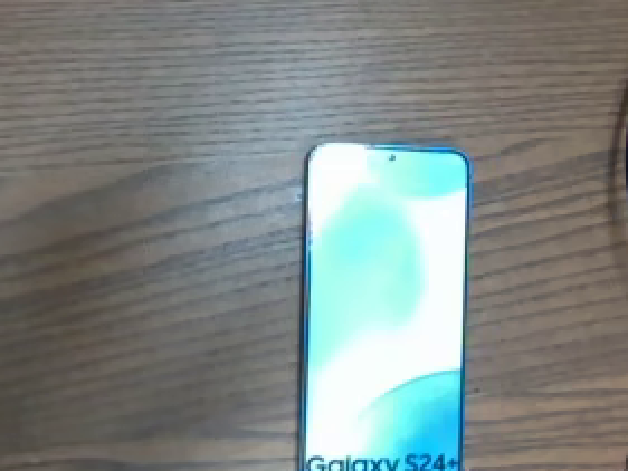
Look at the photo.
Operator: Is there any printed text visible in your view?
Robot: Yes, there is.
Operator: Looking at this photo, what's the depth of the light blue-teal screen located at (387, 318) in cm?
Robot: Its depth is about 33.1 cm.
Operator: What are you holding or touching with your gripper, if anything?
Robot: No gripper is clearly visible, and nothing is seen being held or touched.
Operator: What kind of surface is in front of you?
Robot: A brown wood-grain surface.
